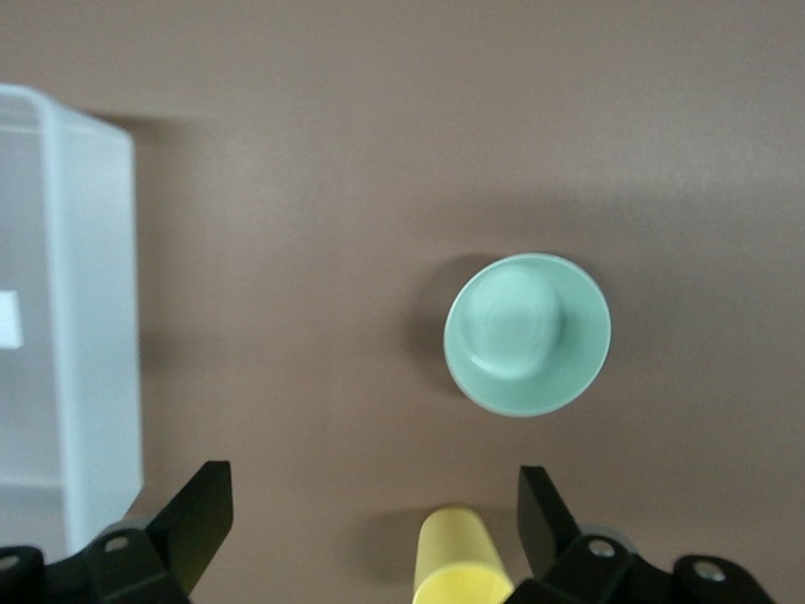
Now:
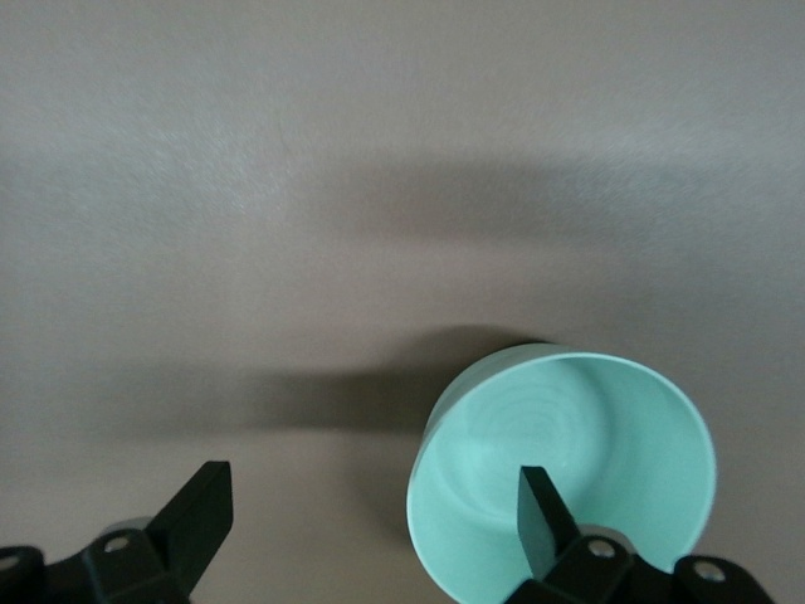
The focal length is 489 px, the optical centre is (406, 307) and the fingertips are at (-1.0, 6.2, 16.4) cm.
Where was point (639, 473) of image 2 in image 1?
[576, 342]
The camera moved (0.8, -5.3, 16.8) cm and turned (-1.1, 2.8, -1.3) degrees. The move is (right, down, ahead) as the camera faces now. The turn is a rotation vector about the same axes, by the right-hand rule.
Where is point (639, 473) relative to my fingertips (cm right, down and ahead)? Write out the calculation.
Same point in image 1: (576, 342)
Lens distortion: small
With the camera's turn undone = (576, 342) rotated by (1.1, -2.8, 1.3) degrees = (549, 336)
Disparity in y = 336 − 473 = -137 px
Pixels from centre = 336 − 307 = 29 px
Depth = (focal length × move down − pixels from centre × move ahead) ÷ disparity = (489 × (-5.3) − 29 × 16.8) ÷ (-137) = (-2591.7 − 487.2) ÷ (-137) = -3078.9 ÷ (-137) = 22.5 cm
Right of the camera = (x − centre x) × depth ÷ focal length = (639 − 406) × 22.5 ÷ 489 = 10.7 cm
Down from the camera = (y − centre y) × depth ÷ focal length = (473 − 307) × 22.5 ÷ 489 = 7.6 cm
From the fingertips = (right, down, depth) − fingertips = (10.7, 7.6, 22.5) − (-1.0, 6.2, 16.4) = (11.7, 1.4, 6.1) cm
Would closing now pinch that exact spot? no
